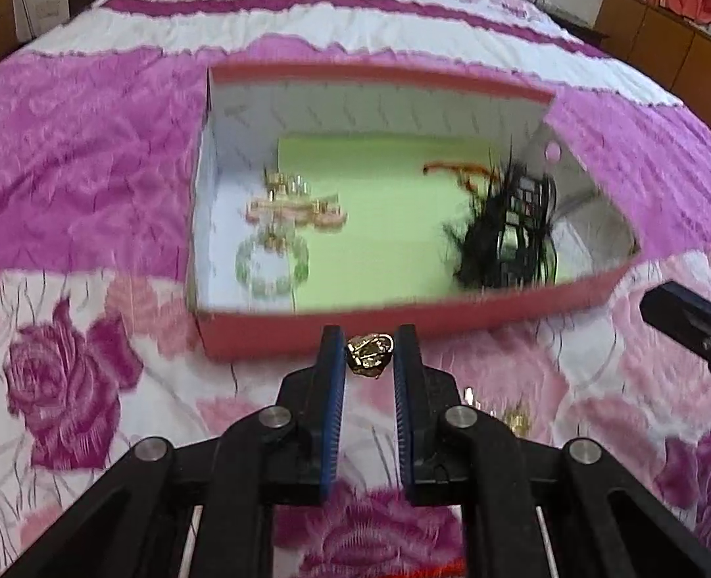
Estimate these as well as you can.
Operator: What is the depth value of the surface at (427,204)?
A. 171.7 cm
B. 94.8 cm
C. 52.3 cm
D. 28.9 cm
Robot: D.
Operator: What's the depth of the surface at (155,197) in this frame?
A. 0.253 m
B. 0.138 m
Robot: A.
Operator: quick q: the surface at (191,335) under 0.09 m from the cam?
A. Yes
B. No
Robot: B.
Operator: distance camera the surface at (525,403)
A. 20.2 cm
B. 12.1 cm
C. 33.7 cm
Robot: A.
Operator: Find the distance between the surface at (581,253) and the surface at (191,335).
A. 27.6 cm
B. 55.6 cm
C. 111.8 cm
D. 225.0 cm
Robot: A.
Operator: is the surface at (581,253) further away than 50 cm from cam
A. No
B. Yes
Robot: A.
